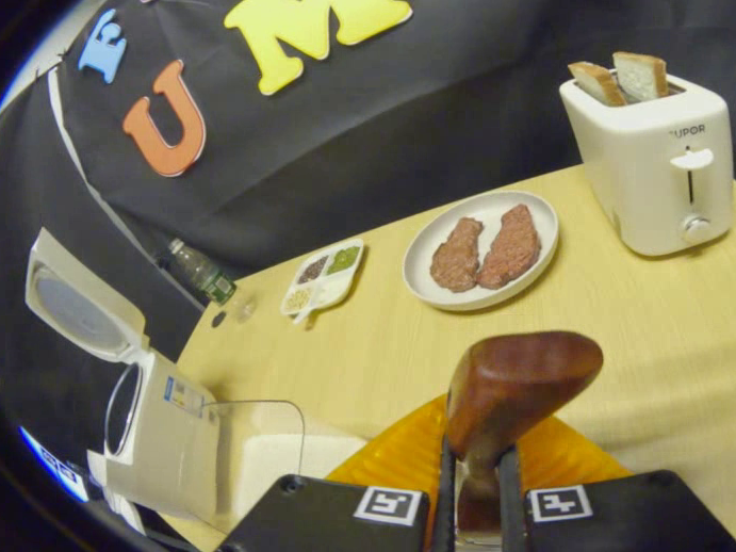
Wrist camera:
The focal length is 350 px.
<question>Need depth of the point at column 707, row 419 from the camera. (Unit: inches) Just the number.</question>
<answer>5</answer>
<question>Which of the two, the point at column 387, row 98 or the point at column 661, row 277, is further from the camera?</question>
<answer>point at column 387, row 98</answer>
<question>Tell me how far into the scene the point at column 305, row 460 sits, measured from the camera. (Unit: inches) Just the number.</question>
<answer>12</answer>
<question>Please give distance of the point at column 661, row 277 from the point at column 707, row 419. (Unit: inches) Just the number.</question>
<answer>6</answer>
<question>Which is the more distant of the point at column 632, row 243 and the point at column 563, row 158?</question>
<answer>point at column 563, row 158</answer>
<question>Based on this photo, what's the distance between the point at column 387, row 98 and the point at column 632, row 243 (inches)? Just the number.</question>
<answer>20</answer>
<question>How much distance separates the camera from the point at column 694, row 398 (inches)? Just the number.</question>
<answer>6</answer>
